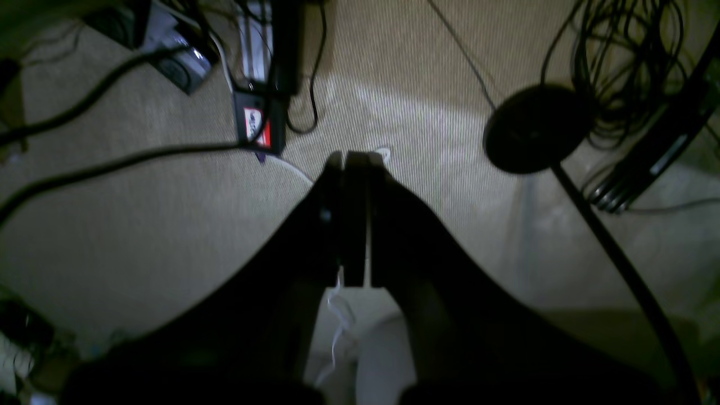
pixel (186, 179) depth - 36 centimetres
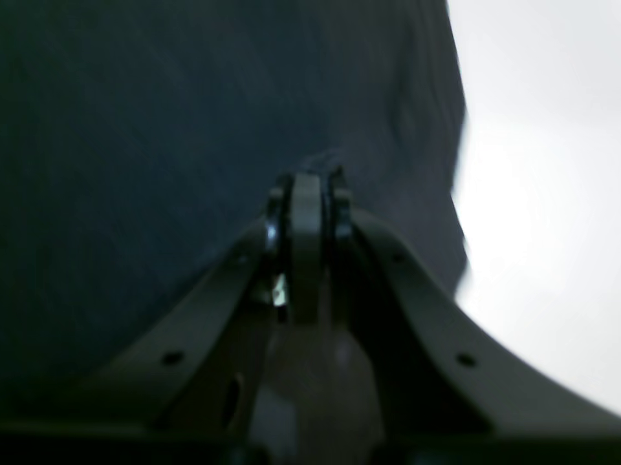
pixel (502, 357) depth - 6 centimetres
